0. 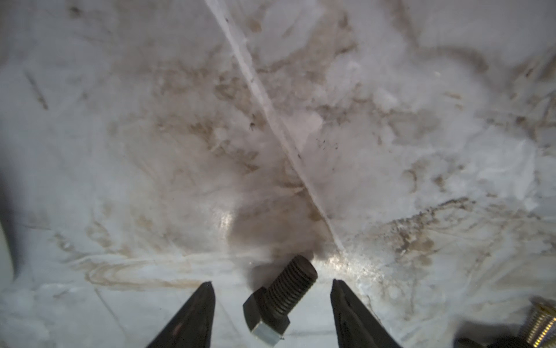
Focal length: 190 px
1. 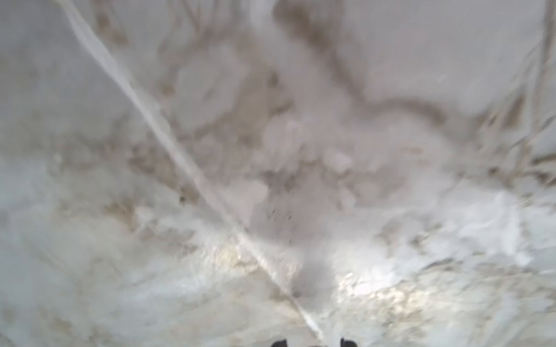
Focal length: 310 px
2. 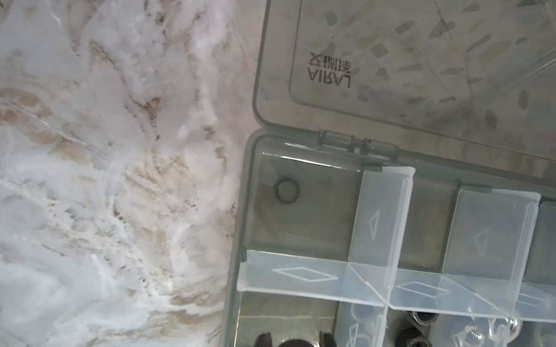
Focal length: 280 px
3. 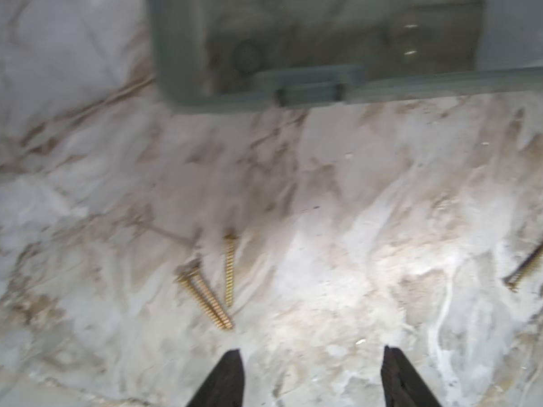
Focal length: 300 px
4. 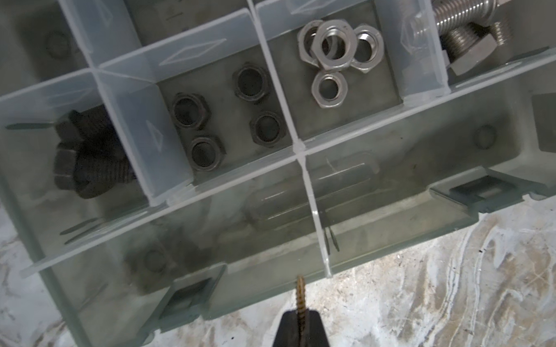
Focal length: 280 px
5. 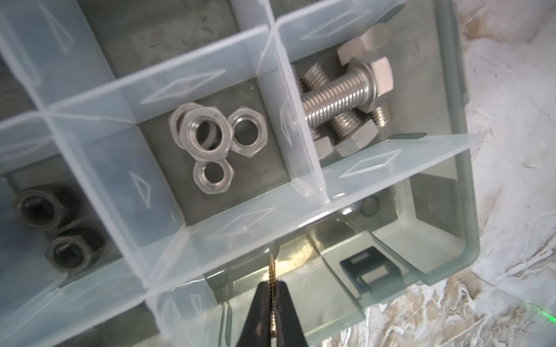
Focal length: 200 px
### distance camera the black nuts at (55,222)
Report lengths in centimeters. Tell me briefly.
About 10.1 cm from the camera.

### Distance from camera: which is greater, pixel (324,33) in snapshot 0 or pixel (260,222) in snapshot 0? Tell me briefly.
Pixel (260,222) in snapshot 0 is more distant.

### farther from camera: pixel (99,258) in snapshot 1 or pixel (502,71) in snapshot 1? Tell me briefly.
It's pixel (99,258) in snapshot 1.

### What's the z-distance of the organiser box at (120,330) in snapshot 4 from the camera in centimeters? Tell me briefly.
About 18.2 cm from the camera.

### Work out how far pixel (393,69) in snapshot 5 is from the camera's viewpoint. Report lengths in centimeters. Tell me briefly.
It's about 11.3 cm away.

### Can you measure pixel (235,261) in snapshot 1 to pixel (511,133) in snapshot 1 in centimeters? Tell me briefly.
Straight line: 11.7 cm.

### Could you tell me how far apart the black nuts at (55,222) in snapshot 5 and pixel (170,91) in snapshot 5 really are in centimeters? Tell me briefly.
They're about 9.4 cm apart.

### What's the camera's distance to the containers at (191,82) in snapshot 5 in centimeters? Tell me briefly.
8.2 cm, roughly.

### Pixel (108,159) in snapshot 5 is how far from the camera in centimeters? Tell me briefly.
It's about 7.5 cm away.

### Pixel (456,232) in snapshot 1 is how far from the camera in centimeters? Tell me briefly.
Roughly 11.8 cm.

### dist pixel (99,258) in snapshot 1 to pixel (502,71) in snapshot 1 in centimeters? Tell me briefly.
17.0 cm

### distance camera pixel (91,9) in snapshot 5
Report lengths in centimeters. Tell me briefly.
The depth is 9.9 cm.

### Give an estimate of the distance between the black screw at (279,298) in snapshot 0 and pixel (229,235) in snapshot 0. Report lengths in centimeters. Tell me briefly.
Somewhere around 4.1 cm.

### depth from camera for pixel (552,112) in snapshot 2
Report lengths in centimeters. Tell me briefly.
Depth: 19.8 cm.

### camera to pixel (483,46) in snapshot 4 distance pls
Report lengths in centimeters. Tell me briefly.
14.3 cm.

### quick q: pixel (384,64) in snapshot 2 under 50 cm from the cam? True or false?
True.

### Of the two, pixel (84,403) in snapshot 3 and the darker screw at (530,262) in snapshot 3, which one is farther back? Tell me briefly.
pixel (84,403) in snapshot 3

